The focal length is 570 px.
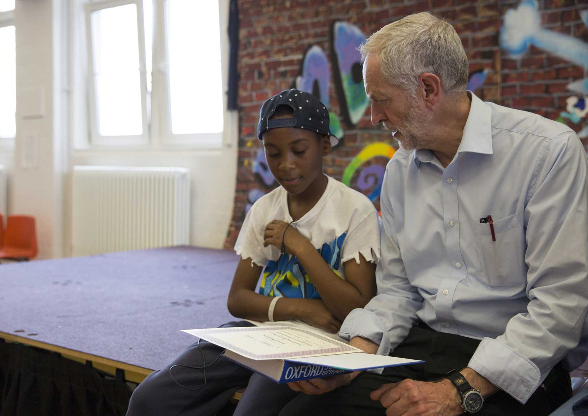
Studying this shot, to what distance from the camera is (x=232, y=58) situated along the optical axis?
4.49 metres

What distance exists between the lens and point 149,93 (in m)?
5.12

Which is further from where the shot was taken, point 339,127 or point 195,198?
point 195,198

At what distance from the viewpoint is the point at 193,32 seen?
4.81 meters

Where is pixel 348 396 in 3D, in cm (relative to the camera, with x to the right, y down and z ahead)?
(12, 41, 122)

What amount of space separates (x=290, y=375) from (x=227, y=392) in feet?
1.86

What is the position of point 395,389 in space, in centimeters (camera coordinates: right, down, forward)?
(20, 36, 114)

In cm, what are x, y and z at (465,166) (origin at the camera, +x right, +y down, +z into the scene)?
(40, -10, 133)

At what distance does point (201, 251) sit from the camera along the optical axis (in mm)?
4500

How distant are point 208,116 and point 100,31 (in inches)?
62.9

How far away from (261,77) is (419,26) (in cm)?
315

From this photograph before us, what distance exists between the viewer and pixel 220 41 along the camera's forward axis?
4.63 m

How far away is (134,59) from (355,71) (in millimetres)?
2362

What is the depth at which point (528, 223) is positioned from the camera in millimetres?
1224

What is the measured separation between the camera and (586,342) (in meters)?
1.24

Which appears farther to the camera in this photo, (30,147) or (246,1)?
(30,147)

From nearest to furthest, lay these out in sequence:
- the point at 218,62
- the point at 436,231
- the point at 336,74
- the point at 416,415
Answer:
the point at 416,415, the point at 436,231, the point at 336,74, the point at 218,62

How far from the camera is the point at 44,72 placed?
551 cm

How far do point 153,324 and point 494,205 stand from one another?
1587 mm

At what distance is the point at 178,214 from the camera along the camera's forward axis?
15.5ft

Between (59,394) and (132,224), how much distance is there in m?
3.01

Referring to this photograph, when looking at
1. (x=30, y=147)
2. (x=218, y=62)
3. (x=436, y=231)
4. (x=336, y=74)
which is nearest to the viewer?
(x=436, y=231)

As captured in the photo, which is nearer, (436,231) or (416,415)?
(416,415)
